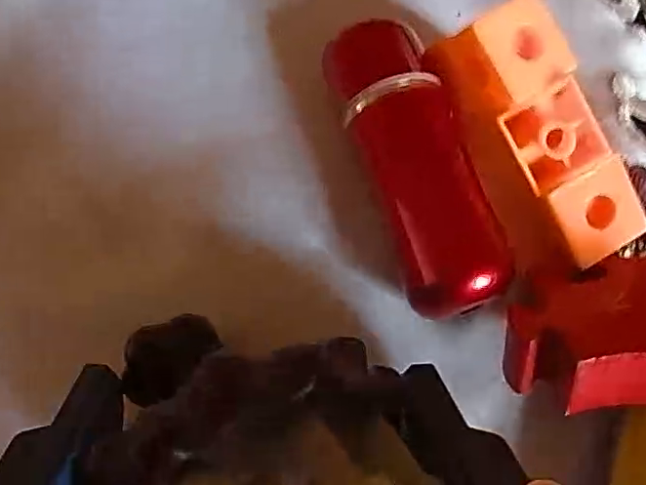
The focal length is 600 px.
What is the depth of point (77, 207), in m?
0.152
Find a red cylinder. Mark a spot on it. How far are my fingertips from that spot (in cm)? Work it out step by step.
Where the fingertips would meet: pixel (262, 382), depth ≈ 12.9 cm
Red cylinder: pixel (457, 264), depth ≈ 11.8 cm
Forward = object depth − fingertip depth = 11.8 − 12.9 = -1.1 cm
Right of the fingertips ≈ 4.0 cm
Down from the fingertips ≈ -2.7 cm
Straight-line distance = √(forward² + right² + down²) = √((-1.1)² + 4.0² + (-2.7)²) = 4.9 cm
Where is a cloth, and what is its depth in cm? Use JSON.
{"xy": [28, 114], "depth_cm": 16.4}
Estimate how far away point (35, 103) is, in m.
0.165
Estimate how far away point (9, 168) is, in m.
0.158
